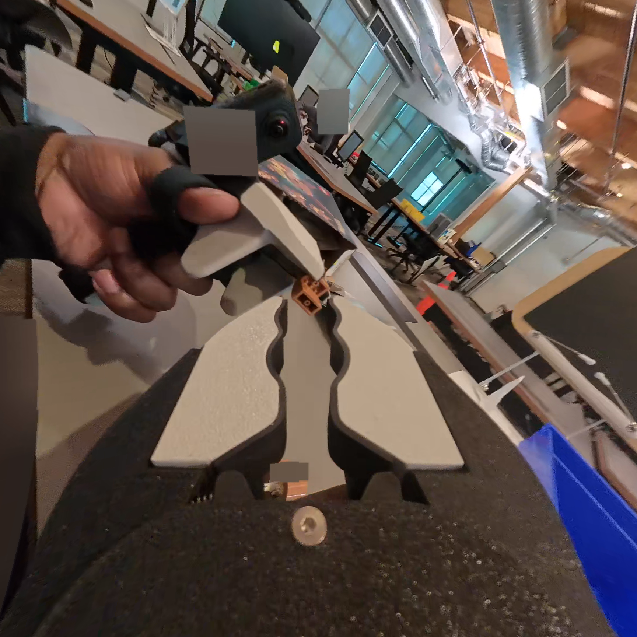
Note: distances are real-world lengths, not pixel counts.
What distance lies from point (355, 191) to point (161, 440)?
10.689 ft

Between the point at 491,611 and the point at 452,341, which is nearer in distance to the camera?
the point at 491,611

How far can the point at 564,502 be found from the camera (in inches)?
16.48

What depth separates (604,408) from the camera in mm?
507

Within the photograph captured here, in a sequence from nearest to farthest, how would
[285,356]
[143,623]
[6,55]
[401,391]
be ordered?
[143,623] < [401,391] < [285,356] < [6,55]

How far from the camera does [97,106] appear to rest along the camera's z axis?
17.69 inches

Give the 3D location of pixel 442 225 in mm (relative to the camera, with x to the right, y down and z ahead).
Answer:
(1665, -1251, 4082)

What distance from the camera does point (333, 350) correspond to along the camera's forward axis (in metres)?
0.10

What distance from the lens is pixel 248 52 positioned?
16.152 ft

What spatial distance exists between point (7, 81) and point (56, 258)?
2.40m

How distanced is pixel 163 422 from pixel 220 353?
0.03 m

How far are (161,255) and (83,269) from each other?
0.05 meters

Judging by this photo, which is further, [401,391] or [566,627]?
[401,391]

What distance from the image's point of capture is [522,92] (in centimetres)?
374.5

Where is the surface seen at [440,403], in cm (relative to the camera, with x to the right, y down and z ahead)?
(3.1, 2.2, 7.8)

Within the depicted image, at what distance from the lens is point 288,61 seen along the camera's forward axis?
10.107 ft

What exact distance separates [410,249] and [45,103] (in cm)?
489.5

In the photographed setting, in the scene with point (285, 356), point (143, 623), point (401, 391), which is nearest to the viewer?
point (143, 623)

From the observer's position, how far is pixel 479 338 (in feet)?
5.68

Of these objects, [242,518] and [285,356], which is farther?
[285,356]

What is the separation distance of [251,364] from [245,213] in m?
0.09

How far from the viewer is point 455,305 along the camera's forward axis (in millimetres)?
1983

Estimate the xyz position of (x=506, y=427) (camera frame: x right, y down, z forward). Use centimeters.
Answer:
(36.7, 21.3, 59.4)
